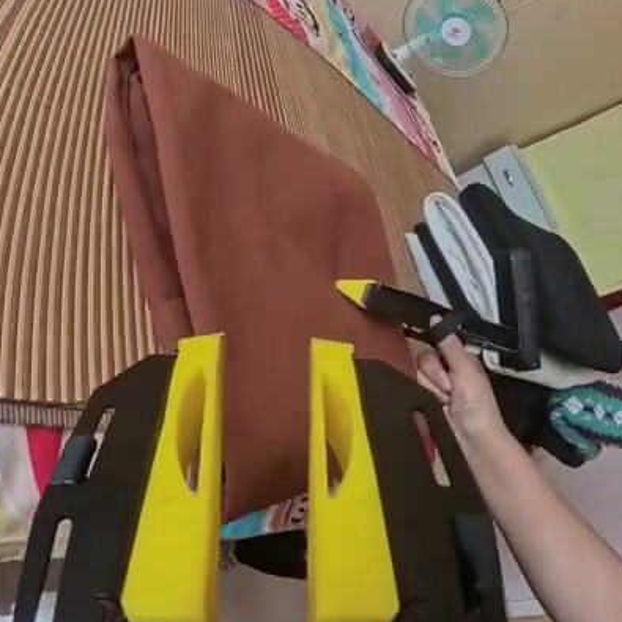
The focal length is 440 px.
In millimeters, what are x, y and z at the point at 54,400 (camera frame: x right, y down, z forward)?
(-137, 46, 209)

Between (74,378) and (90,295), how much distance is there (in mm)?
57

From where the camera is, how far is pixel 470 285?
75.1cm

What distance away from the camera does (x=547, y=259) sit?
0.72 metres

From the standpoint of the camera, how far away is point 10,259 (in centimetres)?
21.9

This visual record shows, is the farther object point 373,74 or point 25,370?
point 373,74

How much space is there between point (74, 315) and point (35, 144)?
0.13 m

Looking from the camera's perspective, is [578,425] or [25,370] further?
[578,425]

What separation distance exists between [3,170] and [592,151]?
2.55 meters

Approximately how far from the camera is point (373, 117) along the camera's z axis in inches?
39.32

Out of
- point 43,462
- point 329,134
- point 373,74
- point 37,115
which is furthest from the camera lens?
point 373,74

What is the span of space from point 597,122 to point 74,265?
2.64 meters

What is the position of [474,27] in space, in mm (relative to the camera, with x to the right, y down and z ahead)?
(561, -956, 1290)

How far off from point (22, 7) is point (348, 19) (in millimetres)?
1348

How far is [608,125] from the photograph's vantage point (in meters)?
1.98

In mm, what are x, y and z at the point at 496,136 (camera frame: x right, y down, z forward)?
(978, -922, 2152)

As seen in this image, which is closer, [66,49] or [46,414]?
[46,414]

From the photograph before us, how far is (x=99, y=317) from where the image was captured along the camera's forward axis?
0.26 metres

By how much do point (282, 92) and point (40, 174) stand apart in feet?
1.61

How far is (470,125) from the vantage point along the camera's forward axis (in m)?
2.07

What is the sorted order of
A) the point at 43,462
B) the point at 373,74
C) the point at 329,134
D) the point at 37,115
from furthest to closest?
the point at 373,74 > the point at 329,134 > the point at 37,115 > the point at 43,462

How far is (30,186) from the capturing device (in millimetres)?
248

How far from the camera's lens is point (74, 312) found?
0.797 ft
